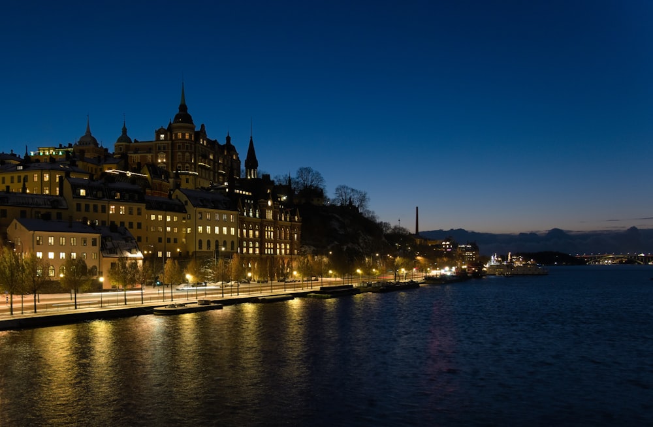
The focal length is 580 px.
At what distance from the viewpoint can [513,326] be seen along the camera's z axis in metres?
64.8

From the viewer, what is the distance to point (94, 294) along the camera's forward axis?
79000 mm

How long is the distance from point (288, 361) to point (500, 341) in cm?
2192

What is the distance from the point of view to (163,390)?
3394 cm

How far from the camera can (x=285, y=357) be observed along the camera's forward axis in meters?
44.2

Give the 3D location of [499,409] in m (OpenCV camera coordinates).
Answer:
(9.35, 10.58, 31.02)

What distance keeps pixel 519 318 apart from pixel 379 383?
4201cm

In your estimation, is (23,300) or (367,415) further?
(23,300)

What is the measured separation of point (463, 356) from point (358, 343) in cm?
959

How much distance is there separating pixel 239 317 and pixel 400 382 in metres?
32.5

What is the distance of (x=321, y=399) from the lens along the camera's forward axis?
32875 millimetres

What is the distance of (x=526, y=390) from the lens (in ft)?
115

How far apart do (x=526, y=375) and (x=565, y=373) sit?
335 cm

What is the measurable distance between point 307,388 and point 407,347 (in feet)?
54.9

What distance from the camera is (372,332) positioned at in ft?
190

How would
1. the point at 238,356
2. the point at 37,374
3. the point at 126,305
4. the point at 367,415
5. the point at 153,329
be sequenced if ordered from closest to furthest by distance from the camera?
the point at 367,415 < the point at 37,374 < the point at 238,356 < the point at 153,329 < the point at 126,305

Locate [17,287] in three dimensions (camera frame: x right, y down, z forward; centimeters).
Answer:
(-3388, 812, 6300)

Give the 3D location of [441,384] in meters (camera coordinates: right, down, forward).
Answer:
(7.28, 10.83, 36.34)

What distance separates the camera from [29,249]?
7656cm

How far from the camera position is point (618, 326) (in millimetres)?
66688

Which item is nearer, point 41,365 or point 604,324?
point 41,365

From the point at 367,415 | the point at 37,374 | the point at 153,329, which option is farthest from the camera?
the point at 153,329
